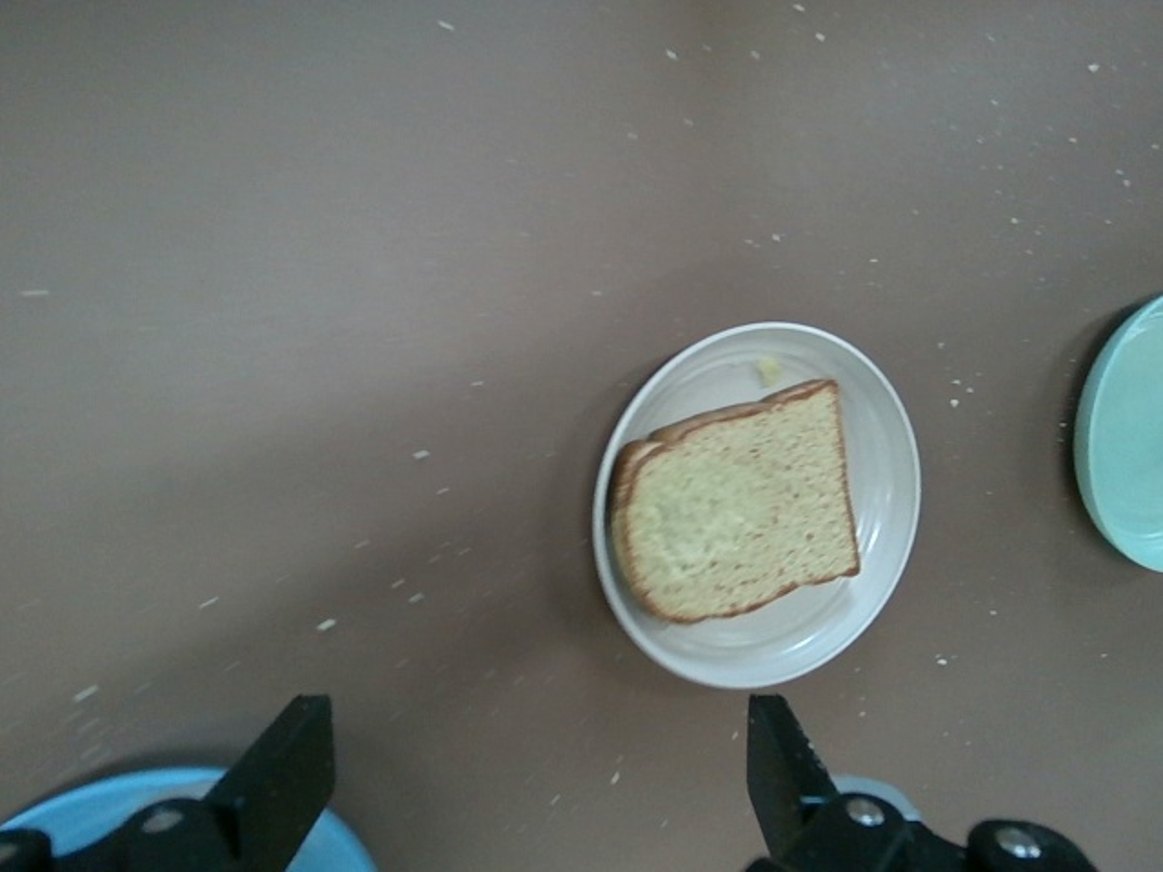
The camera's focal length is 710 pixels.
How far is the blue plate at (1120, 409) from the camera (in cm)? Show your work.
Real size ≈ 14.4 cm
Opposite edges: (1118, 329), (1118, 547)
Apparent size = 547 - 329 = 218 px
Distance = focal length · real size / apparent size = 710 · 14.4 / 218 = 46.9 cm
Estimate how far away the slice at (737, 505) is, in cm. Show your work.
Real size ≈ 11.2 cm
Opposite edges: (709, 413), (767, 603)
Apparent size = √((767 - 709)² + (603 - 413)²) = 199 px
Distance = focal length · real size / apparent size = 710 · 11.2 / 199 = 40.0 cm
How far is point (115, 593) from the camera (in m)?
0.305
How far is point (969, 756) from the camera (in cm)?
47.6
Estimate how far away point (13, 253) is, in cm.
28.1
